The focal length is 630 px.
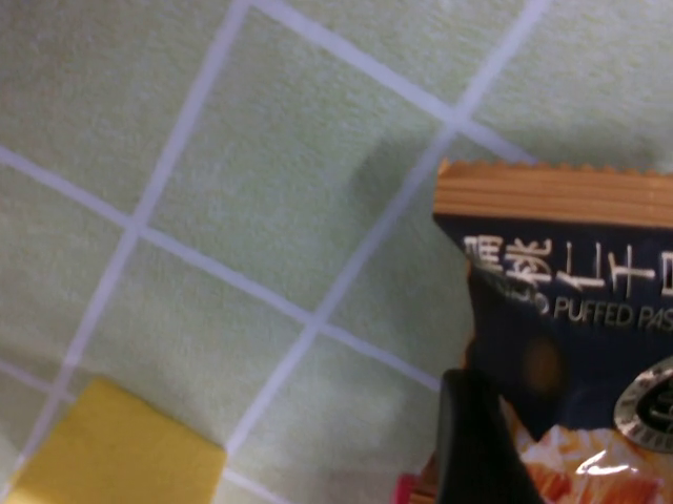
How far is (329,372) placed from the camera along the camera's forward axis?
129 mm

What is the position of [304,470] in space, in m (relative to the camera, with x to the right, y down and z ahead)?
(-0.006, 0.047, 0.141)

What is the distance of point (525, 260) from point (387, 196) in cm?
3.3

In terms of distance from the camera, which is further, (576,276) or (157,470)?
(157,470)

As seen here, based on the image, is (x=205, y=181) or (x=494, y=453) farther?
(x=205, y=181)

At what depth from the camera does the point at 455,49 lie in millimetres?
101

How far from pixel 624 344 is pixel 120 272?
89 millimetres

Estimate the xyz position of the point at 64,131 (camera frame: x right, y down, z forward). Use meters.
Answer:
(-0.047, -0.023, 0.113)

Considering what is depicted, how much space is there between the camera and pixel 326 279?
12.1 centimetres

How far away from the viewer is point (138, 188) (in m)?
0.12

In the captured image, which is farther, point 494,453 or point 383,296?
point 383,296

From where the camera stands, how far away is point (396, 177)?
4.36 inches

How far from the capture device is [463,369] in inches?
4.49

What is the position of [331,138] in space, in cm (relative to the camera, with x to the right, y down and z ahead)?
(0.0, -2.1, 10.9)

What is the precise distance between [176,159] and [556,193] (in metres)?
0.07

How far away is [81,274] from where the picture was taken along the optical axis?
12.5 centimetres

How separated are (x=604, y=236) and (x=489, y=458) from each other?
3.2 cm

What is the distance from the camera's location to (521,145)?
0.11 metres

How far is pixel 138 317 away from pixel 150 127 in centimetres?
3.9

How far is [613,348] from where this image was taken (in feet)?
0.28
